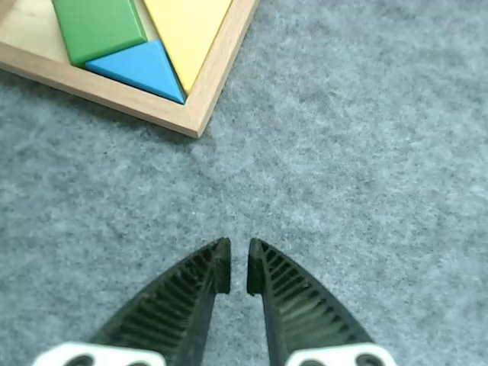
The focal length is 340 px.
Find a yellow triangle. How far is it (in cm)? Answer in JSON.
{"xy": [187, 24], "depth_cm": 15.8}
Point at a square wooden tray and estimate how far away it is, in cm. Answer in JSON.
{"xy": [33, 53], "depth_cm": 15.2}
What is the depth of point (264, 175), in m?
0.15
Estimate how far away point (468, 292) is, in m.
0.14
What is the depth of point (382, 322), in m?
0.14
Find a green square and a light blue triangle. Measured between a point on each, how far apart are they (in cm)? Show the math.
Green square: at (99, 28), depth ≈ 15.4 cm
Light blue triangle: at (141, 66), depth ≈ 15.1 cm
Gap in the image plane ≈ 2.7 cm
Depth gap = 15.4 − 15.1 = 0.3 cm
Straight-line distance = √(gap in the image plane² + depth gap²) = √(2.7² + 0.3²) = 2.7 cm
